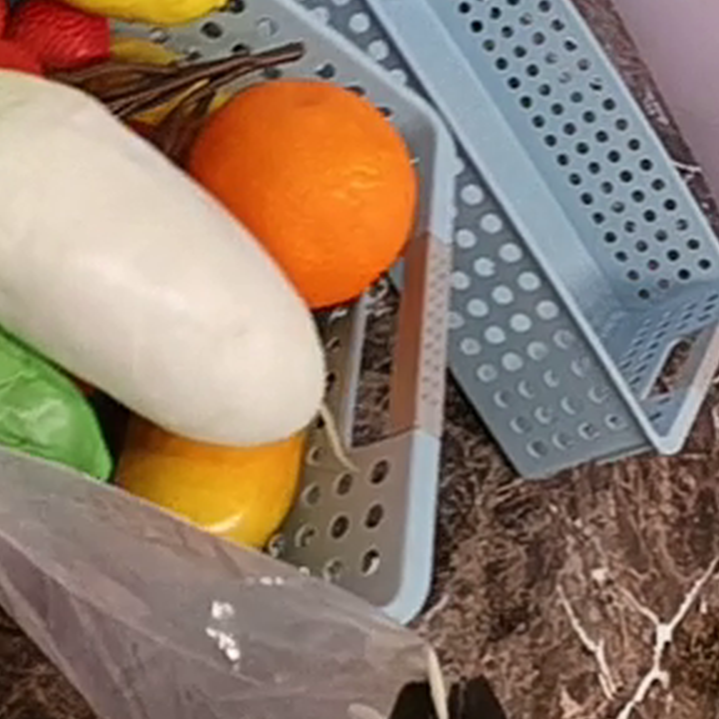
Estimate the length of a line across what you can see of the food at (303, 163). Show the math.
Real size ≈ 7.1 cm
Edges: (240, 92), (392, 261)
Apparent size = sqrt((392 - 240)^2 + (261 - 92)^2) = 227 px
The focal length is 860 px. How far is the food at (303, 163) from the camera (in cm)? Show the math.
Depth = focal length * real size / apparent size = 860 * 7.1 / 227 = 26.9 cm
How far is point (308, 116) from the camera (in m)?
0.255
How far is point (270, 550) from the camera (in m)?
0.264
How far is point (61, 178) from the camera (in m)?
0.169
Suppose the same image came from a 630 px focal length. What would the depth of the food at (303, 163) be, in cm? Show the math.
Depth = focal length * real size / apparent size = 630 * 7.1 / 227 = 19.7 cm
